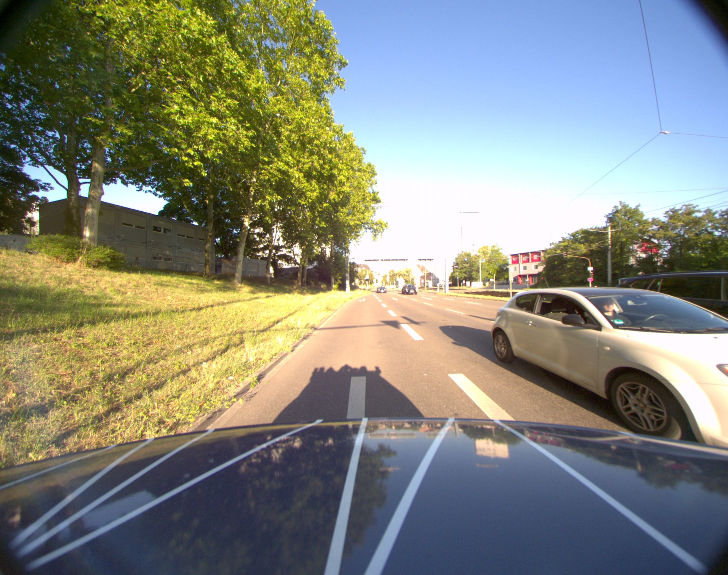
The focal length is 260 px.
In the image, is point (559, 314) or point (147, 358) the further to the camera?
point (147, 358)

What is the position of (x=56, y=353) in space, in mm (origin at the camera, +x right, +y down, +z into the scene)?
(-5379, 1103, 4447)

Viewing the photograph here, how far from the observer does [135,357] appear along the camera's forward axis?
5.10 meters

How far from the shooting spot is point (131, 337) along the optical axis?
231 inches

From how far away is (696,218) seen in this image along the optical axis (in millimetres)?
33177

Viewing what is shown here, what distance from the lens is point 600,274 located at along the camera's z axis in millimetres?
48393

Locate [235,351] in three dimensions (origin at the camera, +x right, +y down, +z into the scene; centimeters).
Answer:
(-335, 158, 661)

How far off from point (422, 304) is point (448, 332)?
40.9 feet

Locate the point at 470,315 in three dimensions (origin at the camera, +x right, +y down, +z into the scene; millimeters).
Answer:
(5402, 1320, 13185)

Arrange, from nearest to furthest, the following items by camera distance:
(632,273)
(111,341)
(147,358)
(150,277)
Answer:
(147,358) < (111,341) < (150,277) < (632,273)

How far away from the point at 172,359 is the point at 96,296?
17.6 feet

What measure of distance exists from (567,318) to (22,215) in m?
34.2

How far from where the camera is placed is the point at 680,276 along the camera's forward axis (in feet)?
109

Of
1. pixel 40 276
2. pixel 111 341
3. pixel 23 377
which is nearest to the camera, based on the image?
pixel 23 377

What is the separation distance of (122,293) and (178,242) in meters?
22.4

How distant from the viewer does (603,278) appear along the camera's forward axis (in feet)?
157

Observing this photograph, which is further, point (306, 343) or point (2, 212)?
point (2, 212)

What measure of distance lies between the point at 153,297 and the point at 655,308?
555 inches

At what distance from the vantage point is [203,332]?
7.62 meters

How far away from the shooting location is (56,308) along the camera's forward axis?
21.0 ft

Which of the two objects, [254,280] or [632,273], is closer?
[254,280]

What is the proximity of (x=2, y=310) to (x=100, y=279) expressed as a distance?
18.6ft

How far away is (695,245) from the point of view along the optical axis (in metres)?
37.0
